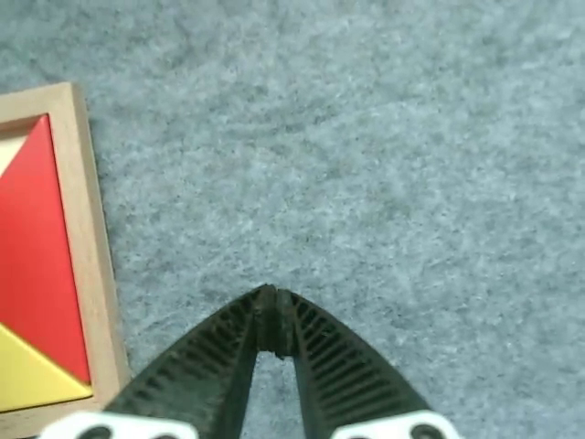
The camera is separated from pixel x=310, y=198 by 15.0 cm.
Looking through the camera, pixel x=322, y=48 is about 15.5 cm away.
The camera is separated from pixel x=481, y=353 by 14.4 cm.
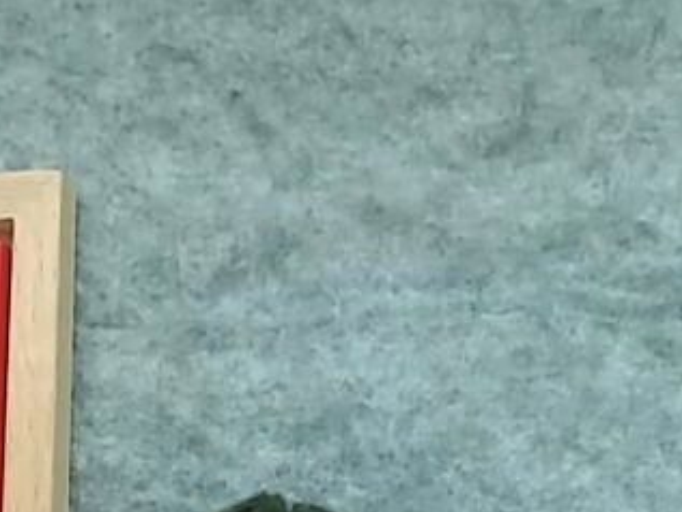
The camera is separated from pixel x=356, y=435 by 18.5 cm.
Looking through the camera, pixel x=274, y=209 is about 20.2 cm away.
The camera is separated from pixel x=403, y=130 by 20.5 cm.
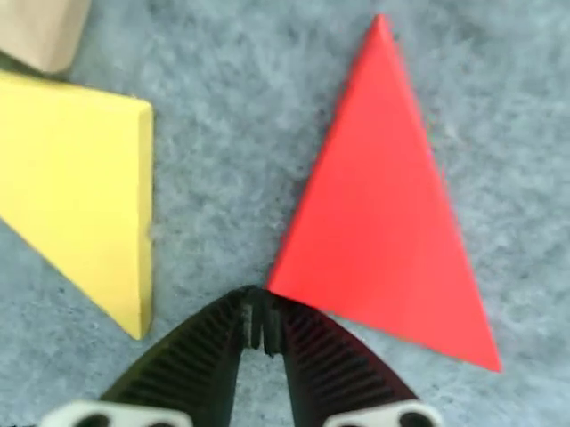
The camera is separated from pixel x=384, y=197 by 9.3 cm.
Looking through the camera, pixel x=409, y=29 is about 7.8 cm away.
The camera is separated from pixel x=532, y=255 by 9.9 cm.
